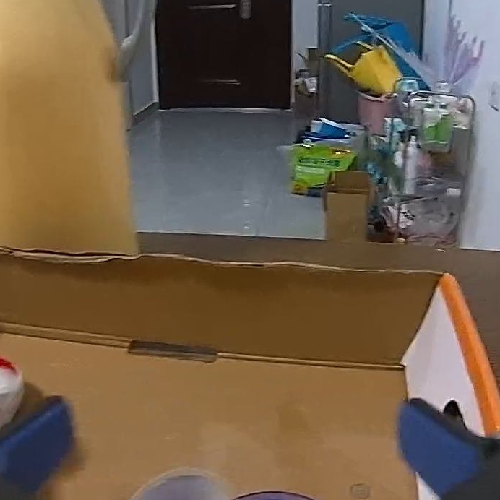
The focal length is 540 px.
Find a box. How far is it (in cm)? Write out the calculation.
Position in the image: (350, 190)
Opposite edges: (324, 205), (370, 205)
Size in pixels = 370 - 324 = 46 px
Physical size ≈ 17.7 cm
Distance from the camera = focal length * physical size / size in pixels = 540 * 17.7 / 46 = 207.8 cm
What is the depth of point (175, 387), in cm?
31.1
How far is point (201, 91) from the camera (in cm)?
435.6
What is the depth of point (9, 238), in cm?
38.0
